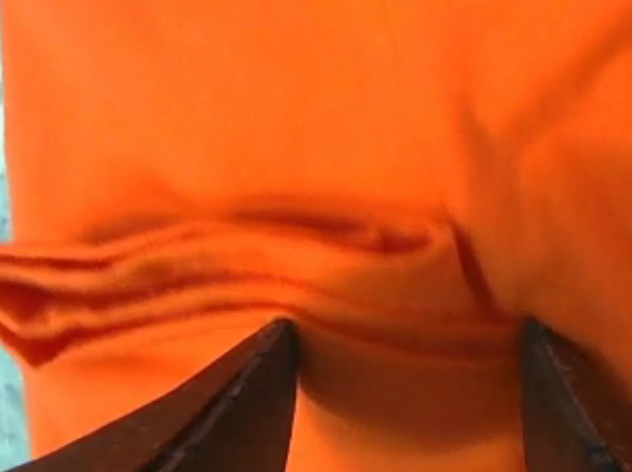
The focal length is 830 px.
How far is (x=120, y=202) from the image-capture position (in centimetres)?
16.4

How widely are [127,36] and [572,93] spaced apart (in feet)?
0.263

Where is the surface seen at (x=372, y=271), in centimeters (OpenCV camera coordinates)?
(1.0, 0.6, 14.1)

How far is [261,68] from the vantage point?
146 millimetres

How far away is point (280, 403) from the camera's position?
0.139m

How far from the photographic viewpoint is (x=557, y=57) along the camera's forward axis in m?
0.122

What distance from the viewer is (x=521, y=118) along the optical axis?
0.416 ft

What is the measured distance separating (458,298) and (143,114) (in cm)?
6.6

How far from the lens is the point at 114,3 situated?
0.154 m

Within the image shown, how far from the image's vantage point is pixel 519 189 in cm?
12.9

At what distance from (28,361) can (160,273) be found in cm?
3.6

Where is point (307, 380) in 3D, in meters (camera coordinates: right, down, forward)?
(-0.001, 0.027, 0.153)

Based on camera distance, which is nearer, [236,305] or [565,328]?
[565,328]

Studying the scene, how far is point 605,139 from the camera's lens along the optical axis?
123mm

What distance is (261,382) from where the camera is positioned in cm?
12.5

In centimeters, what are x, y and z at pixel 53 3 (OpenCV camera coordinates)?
(-4.7, -4.3, 15.9)

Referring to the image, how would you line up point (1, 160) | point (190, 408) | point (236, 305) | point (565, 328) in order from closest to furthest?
point (190, 408)
point (565, 328)
point (236, 305)
point (1, 160)

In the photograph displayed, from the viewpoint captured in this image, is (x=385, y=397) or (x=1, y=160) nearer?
(x=385, y=397)

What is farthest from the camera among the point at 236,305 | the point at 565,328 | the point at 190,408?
the point at 236,305

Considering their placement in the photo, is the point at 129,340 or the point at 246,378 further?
the point at 129,340

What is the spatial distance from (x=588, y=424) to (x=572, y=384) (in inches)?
0.58

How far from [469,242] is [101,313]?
7.2 cm
